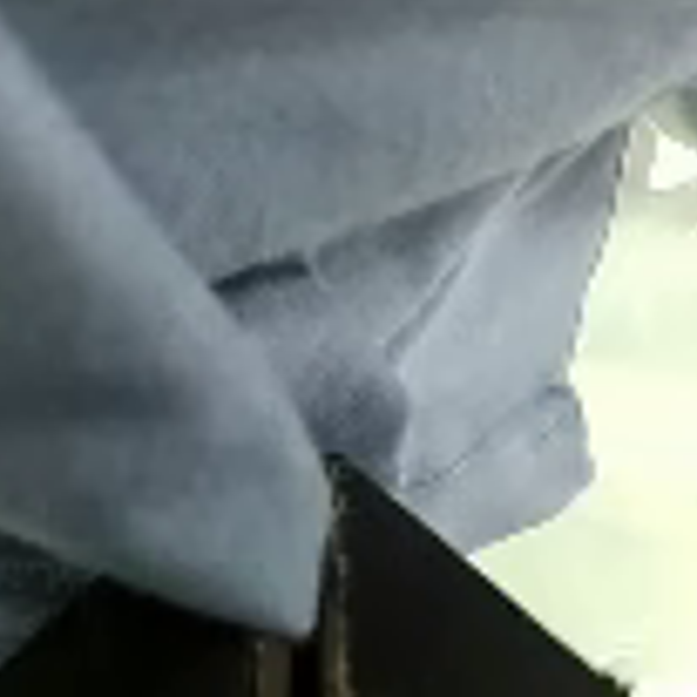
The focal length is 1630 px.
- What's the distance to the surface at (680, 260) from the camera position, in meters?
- about 0.322 meters
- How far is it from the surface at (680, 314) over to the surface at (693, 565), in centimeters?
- about 9.4 centimeters
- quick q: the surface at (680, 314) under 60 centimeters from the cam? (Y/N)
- Y
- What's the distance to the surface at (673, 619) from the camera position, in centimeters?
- about 40.8 centimeters
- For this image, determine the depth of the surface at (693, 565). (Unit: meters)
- about 0.403 meters
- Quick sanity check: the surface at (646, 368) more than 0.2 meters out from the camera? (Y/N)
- Y
